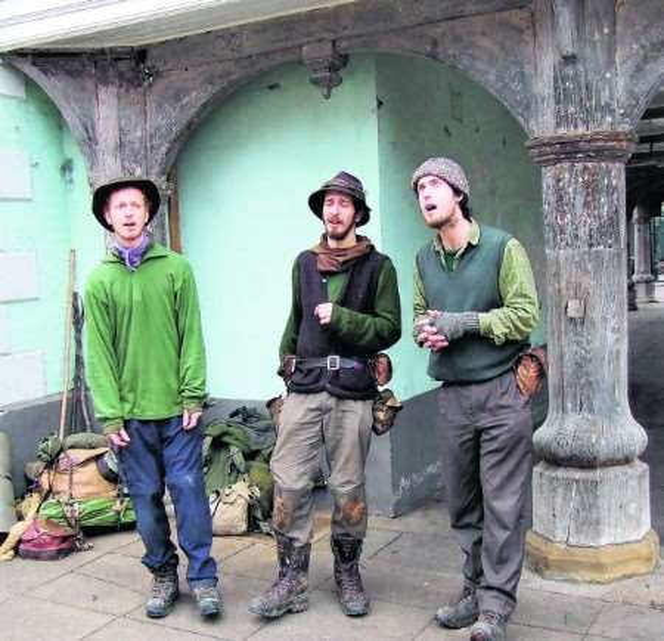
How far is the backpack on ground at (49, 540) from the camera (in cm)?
482.0
